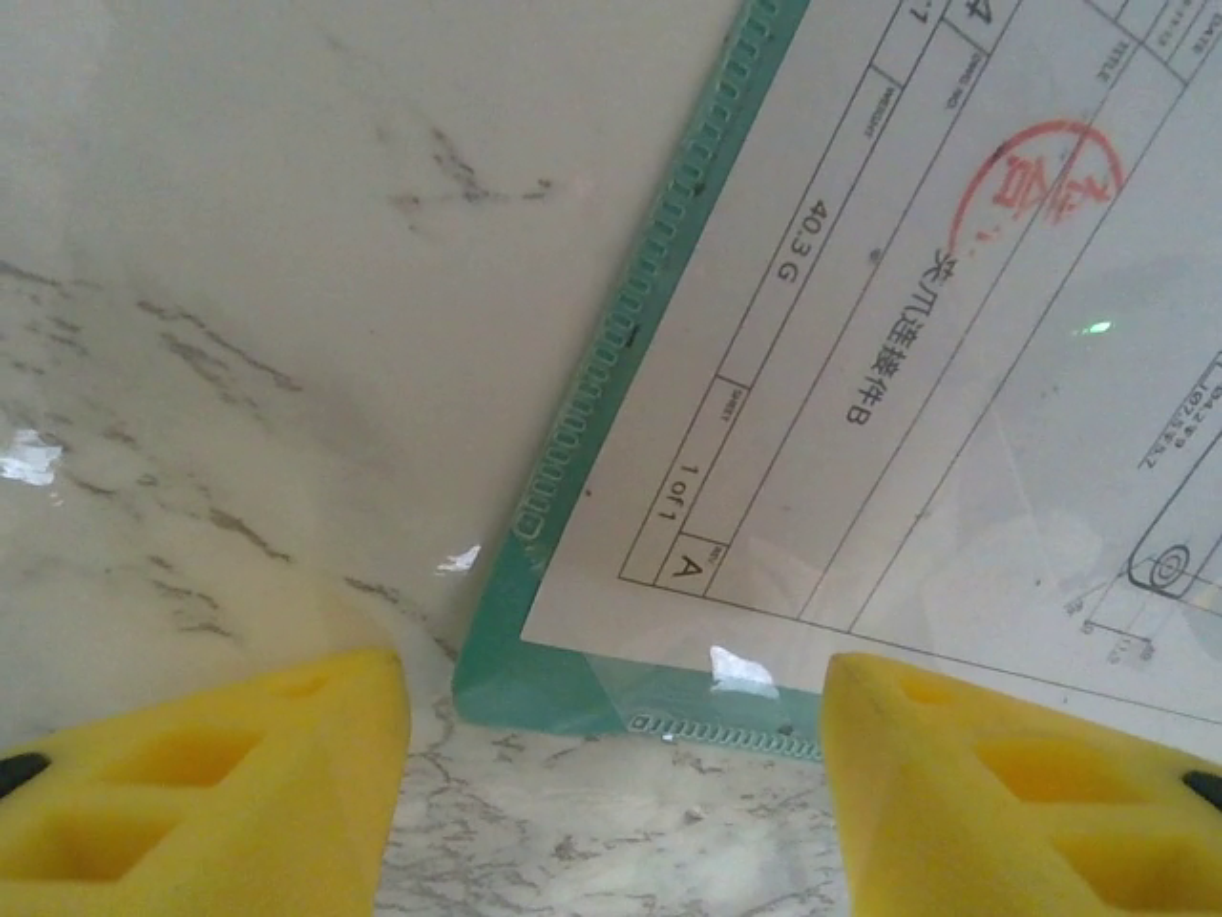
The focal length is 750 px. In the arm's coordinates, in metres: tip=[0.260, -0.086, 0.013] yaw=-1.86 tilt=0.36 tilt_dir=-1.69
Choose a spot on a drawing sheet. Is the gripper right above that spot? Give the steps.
Drawing sheet: at (919, 428)
Spot straight below the gripper: (602, 661)
Offset right in the image ≈ 0.045 m
Offset up in the image ≈ 0.028 m
Image right, in the arm's axes = (cos(yaw), sin(yaw)) = (cos(-1.86), sin(-1.86)) = (-0.285, -0.958)
Image up, in the arm's axes = (-sin(yaw), cos(yaw)) = (0.958, -0.285)
Move = offset right * image right + offset up * image up = 0.045 * (-0.285, -0.958) + 0.028 * (0.958, -0.285) = (0.014, -0.051) m
Target = tip + move = (0.260, -0.086) + (0.014, -0.051) = (0.274, -0.137) m
Distance to move = sqrt(0.014^2 + (-0.051)^2) = 0.053 m
Lined up (within 0.02 m)? 0.053 >= 0.02, so no
